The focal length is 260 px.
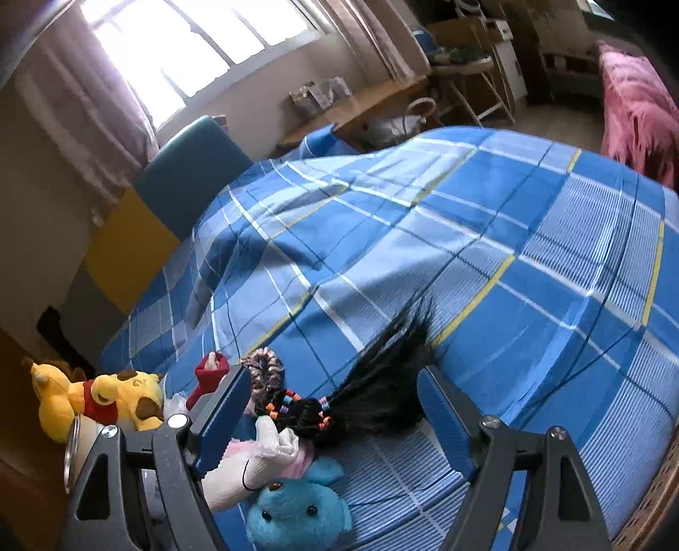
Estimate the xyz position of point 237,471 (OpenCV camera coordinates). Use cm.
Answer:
(-7.2, 13.1, 15.2)

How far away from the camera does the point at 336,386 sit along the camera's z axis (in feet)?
0.772

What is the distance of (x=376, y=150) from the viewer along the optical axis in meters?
0.809

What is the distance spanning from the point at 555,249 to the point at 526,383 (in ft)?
0.444

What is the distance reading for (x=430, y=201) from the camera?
1.004 feet

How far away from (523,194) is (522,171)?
5.4 cm

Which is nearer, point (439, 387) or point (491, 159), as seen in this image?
point (439, 387)

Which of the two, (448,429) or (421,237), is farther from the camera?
(421,237)

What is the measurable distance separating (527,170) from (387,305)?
0.882 ft

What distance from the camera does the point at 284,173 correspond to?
0.611 metres

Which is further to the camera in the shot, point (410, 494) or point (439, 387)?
point (410, 494)

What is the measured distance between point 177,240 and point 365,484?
0.890m

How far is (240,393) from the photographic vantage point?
9.8 centimetres

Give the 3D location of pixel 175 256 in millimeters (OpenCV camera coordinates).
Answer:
(-514, -128, 726)

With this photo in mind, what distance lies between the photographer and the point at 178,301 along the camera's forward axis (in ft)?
2.002

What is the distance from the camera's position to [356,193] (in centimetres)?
40.7

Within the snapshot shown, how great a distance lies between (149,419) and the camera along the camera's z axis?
0.285 metres

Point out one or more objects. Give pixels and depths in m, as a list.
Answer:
- black wig (378, 382): 0.183 m
